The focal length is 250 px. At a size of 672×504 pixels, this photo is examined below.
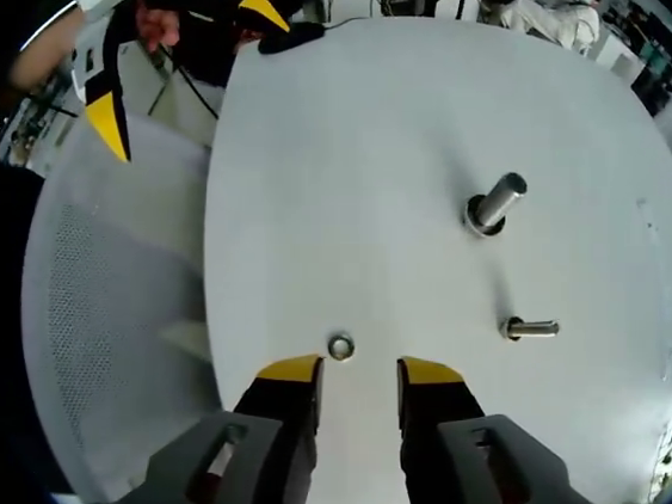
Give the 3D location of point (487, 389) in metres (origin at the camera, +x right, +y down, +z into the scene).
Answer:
(0.115, 0.107, 0.147)

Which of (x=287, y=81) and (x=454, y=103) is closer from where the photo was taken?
(x=454, y=103)

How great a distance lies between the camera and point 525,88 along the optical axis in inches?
8.86

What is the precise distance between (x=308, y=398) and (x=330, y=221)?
0.148 meters

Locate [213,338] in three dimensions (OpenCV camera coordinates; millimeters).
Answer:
(-105, 73, 188)

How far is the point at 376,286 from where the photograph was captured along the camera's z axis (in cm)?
18.3

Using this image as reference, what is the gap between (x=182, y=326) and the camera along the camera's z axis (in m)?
0.200

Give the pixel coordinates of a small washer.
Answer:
[341,345]

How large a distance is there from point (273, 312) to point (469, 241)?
0.164 m

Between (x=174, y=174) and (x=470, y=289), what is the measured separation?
0.311 m

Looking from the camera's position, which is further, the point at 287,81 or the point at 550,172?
the point at 287,81

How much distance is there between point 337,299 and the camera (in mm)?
184

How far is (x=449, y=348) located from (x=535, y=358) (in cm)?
8.4

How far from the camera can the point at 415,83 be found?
24.0 cm

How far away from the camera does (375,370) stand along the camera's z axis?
0.544 feet

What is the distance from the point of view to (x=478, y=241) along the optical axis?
18.1 centimetres

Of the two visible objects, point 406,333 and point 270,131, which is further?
point 270,131

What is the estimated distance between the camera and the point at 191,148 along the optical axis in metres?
0.251
